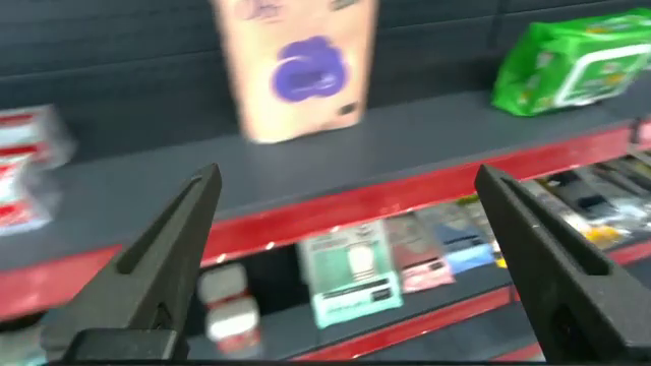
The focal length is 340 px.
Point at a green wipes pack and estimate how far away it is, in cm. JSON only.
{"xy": [575, 61], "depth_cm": 38.9}
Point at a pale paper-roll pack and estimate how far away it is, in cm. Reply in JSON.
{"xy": [297, 42], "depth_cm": 34.4}
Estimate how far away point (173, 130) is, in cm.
45.6
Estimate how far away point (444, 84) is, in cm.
53.3
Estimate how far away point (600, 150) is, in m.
0.429
